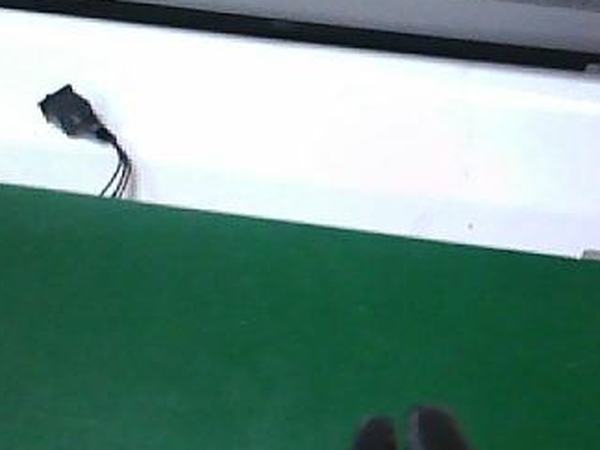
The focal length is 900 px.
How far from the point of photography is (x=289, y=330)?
1.138ft

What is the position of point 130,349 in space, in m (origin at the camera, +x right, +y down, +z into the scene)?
(-0.063, 0.047, 0.350)

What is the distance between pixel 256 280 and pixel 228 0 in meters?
0.232

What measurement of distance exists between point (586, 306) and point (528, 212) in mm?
116

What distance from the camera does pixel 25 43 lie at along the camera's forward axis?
544 millimetres

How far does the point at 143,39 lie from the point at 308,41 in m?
0.095

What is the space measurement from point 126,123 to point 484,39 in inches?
8.00

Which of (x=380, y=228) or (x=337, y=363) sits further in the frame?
(x=380, y=228)

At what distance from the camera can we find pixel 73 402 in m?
0.340

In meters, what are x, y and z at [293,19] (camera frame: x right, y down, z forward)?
(-0.003, -0.120, 0.537)

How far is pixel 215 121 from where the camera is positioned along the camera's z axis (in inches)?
19.70

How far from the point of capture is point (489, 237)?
44.0 centimetres

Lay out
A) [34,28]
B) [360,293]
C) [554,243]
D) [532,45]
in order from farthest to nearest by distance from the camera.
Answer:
[34,28] > [532,45] > [554,243] > [360,293]

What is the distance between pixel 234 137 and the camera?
493mm

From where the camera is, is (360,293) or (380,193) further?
(380,193)

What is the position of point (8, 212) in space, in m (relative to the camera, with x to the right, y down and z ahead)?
(-0.118, -0.005, 0.390)

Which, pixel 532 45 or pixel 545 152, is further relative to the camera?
pixel 532 45

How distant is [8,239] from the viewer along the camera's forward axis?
38.3 centimetres

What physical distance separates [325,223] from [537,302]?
14.2 cm

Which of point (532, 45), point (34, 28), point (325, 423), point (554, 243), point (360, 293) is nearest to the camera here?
point (325, 423)

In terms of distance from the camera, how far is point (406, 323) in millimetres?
342

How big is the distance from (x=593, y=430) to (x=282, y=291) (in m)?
0.128

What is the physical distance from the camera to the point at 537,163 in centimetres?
46.4
